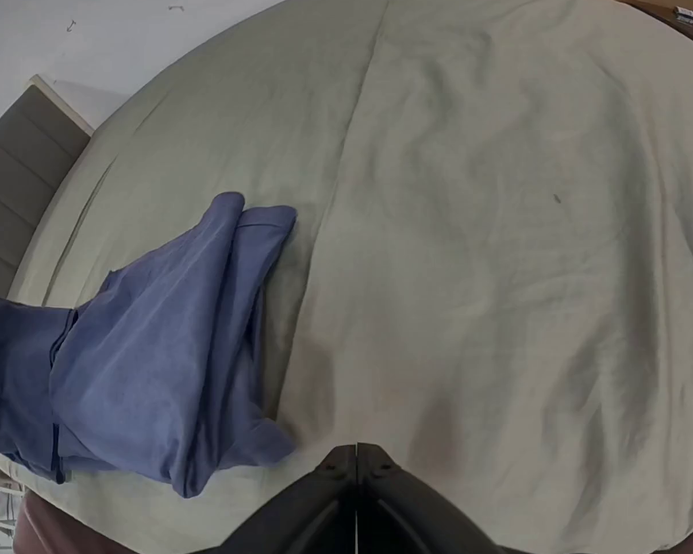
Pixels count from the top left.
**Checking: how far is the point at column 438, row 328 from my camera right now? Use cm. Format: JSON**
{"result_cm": 14.2}

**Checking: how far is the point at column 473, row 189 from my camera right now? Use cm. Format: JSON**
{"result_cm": 17.2}

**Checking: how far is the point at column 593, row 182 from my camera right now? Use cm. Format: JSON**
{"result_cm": 14.8}

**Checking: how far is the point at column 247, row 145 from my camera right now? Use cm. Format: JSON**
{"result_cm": 28.5}

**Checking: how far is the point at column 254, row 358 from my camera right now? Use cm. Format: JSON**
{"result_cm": 16.2}

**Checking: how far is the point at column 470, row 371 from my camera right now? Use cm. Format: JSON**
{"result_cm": 12.8}

